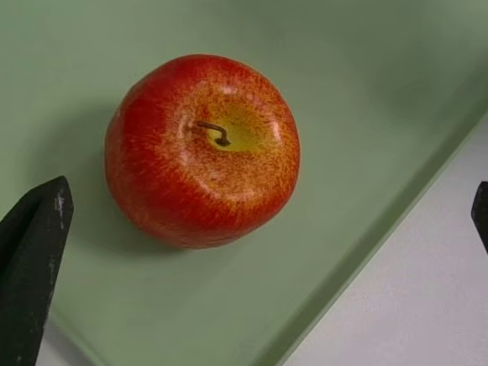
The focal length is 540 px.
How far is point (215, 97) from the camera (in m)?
0.206
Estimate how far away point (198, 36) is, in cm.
28.8
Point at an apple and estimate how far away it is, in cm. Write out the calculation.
Position in the image: (202, 153)
Endpoints: (117, 203), (283, 100)
Apparent size = sqrt((283 - 117)^2 + (203 - 100)^2) = 195 px
Real size: about 7.8 cm
Distance from the camera = focal length * real size / apparent size = 540 * 7.8 / 195 = 21.6 cm
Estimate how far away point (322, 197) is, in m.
0.292
